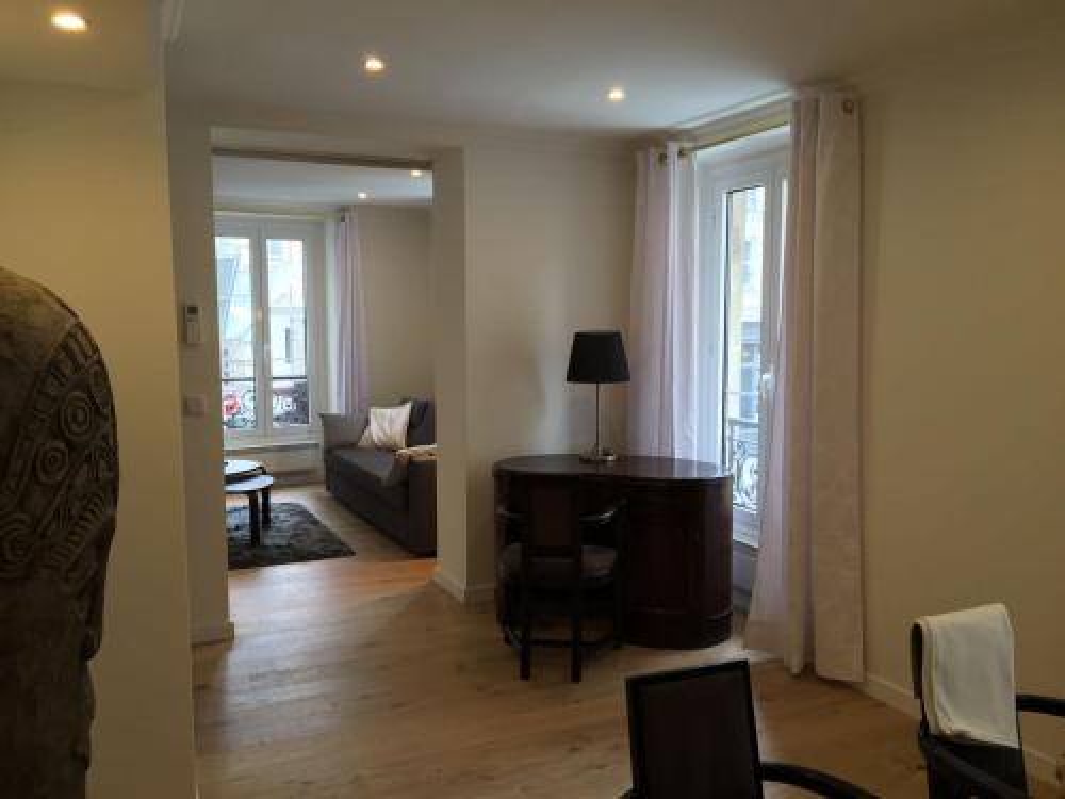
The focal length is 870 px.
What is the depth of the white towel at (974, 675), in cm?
202.1
